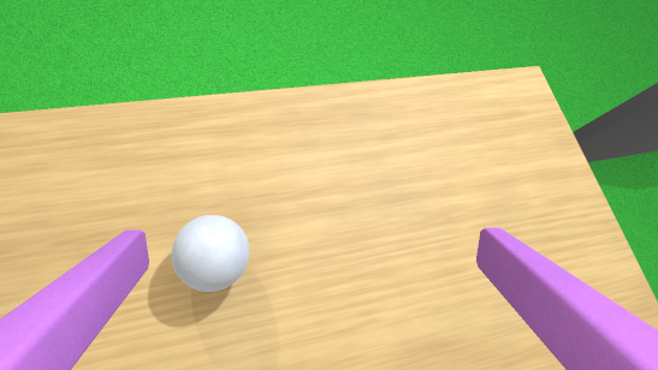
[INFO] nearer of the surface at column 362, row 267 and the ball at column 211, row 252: the ball at column 211, row 252
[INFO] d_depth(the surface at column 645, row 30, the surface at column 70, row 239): 173 cm
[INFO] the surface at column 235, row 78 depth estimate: 142 cm
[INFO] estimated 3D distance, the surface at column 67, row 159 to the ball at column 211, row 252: 19 cm
